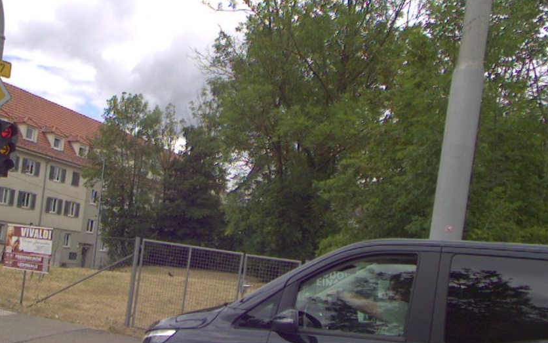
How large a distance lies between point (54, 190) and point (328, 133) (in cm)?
4257

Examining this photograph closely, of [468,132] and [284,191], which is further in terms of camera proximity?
[284,191]

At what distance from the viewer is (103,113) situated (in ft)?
137

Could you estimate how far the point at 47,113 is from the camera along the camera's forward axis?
202 ft

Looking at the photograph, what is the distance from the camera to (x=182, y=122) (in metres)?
45.9

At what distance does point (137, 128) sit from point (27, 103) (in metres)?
20.9

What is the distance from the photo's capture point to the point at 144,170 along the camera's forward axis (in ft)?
137

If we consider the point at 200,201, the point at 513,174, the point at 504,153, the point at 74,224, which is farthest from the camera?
the point at 74,224

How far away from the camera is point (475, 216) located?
34.5 feet

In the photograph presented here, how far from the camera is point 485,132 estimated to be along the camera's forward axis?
10172 mm

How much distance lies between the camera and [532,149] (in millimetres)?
11657

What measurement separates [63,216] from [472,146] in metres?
55.3

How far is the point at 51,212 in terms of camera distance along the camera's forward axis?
57.8 metres

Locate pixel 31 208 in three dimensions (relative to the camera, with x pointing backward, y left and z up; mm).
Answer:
(-55006, 21549, -2922)

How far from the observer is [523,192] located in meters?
12.4

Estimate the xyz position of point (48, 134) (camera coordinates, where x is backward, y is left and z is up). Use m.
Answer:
(-58.39, 20.92, 3.47)

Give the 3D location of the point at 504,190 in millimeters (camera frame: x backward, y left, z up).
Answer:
(-10660, -3381, -326)

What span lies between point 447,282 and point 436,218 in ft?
21.6

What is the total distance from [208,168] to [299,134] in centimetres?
2337

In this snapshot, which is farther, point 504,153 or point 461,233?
point 504,153

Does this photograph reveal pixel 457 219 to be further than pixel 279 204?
No

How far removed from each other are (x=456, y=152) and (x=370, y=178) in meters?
4.17

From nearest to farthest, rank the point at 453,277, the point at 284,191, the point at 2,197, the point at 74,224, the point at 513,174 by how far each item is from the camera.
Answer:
the point at 453,277 < the point at 513,174 < the point at 284,191 < the point at 2,197 < the point at 74,224
